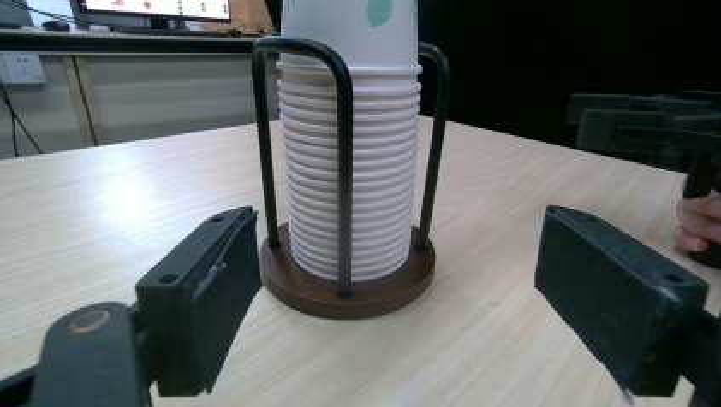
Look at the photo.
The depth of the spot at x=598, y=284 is 3.0 inches.
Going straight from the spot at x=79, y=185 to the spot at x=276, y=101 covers 59.4 inches.
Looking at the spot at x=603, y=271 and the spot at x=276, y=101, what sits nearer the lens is the spot at x=603, y=271.
